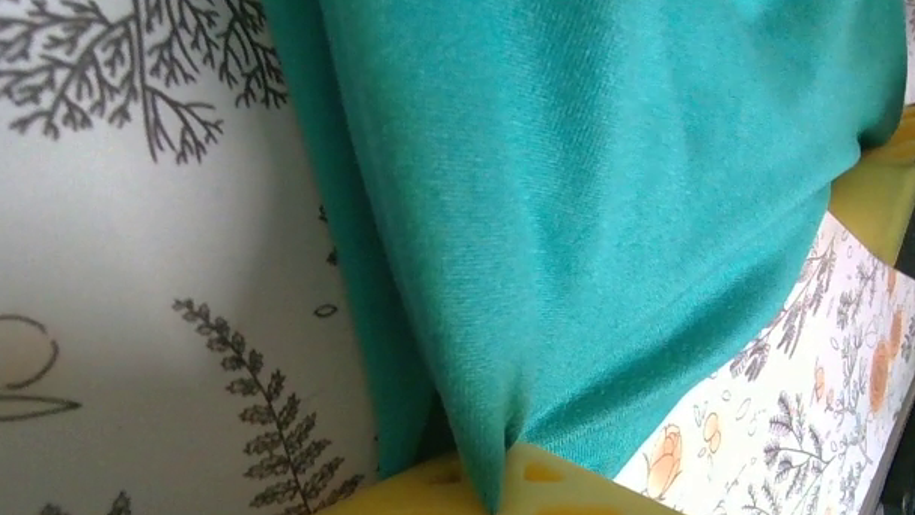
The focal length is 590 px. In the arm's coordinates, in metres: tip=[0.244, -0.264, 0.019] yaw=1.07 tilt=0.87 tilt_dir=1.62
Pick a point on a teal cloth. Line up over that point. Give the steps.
Teal cloth: at (584, 113)
Where the gripper would land: (464, 462)
Offset right in the image ≈ 0.011 m
Offset up in the image ≈ 0.056 m
Image right, in the arm's axes = (cos(yaw), sin(yaw)) = (cos(1.07), sin(1.07)) = (0.480, 0.877)
Image up, in the arm's axes = (-sin(yaw), cos(yaw)) = (-0.877, 0.480)
Move = offset right × image right + offset up × image up = 0.011 × (0.480, 0.877) + 0.056 × (-0.877, 0.480) = (-0.044, 0.037) m
New position = tip + move = (0.244, -0.264) + (-0.044, 0.037) = (0.200, -0.227) m
Distance to move = √((-0.044)² + 0.037²) = 0.057 m
Lined up already (within 0.02 m)? 0.057 ≥ 0.02, so no
